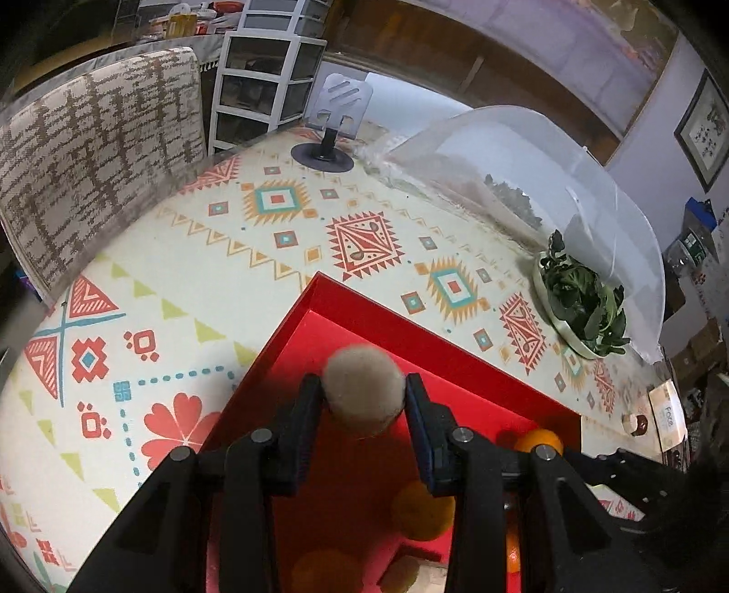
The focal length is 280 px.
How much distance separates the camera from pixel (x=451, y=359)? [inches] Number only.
6.5

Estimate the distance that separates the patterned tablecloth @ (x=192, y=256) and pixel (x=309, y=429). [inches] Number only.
6.2

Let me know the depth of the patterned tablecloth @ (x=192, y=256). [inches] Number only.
6.8

